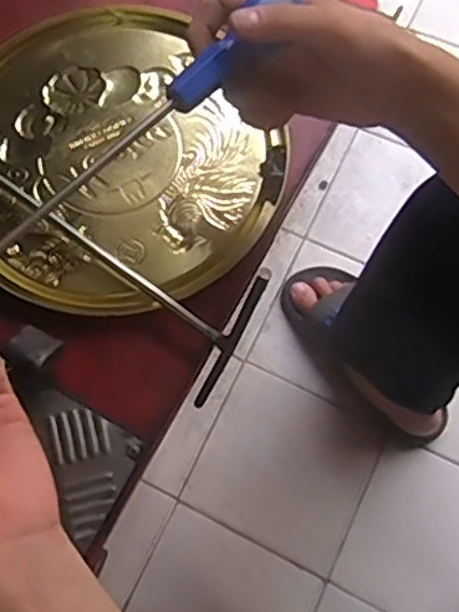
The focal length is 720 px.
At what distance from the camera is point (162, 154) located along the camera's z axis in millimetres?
538

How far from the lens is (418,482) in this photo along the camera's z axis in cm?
92.1

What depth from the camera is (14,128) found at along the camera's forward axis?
53.5cm

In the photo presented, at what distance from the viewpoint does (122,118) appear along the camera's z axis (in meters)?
0.546

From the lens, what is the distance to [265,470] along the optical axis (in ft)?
3.004

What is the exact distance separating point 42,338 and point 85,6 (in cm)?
29.4

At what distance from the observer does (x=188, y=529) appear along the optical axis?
0.893 metres

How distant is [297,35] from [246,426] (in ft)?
2.060

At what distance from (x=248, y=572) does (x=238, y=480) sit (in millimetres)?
105

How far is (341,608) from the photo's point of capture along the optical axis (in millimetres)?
871

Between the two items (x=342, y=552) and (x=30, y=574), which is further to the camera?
(x=342, y=552)

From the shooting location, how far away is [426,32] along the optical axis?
1.126m

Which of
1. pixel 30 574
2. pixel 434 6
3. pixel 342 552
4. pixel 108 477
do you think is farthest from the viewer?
pixel 434 6

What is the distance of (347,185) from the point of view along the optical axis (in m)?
1.037

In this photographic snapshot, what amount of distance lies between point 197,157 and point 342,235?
0.513 meters

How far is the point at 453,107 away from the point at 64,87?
0.961 feet

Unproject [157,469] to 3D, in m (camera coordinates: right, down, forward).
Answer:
(-0.093, 0.204, 0.911)

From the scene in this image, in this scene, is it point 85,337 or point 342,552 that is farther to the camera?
point 342,552

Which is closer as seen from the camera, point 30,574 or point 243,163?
point 30,574

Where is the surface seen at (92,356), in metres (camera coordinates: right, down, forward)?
(-0.094, 0.034, 0.487)

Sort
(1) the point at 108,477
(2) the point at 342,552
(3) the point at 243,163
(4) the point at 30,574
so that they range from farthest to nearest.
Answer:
(2) the point at 342,552, (3) the point at 243,163, (1) the point at 108,477, (4) the point at 30,574

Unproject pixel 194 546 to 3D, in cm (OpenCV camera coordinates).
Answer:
(-4.6, 28.9, 88.8)

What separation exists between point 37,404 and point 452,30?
0.936 meters
